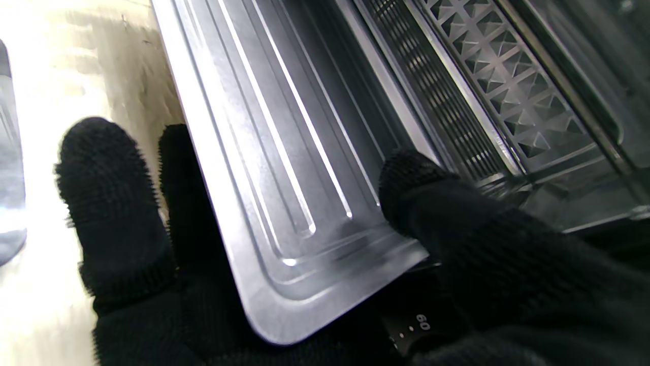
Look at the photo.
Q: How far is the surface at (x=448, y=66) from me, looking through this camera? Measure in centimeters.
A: approx. 24.6cm
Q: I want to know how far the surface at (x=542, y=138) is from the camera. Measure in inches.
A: approx. 8.1in
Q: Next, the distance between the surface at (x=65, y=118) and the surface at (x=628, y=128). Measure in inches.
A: approx. 12.5in
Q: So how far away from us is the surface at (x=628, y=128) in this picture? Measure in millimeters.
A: approx. 169mm
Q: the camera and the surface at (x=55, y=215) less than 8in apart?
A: yes
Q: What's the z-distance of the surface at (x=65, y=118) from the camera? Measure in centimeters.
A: approx. 13.0cm
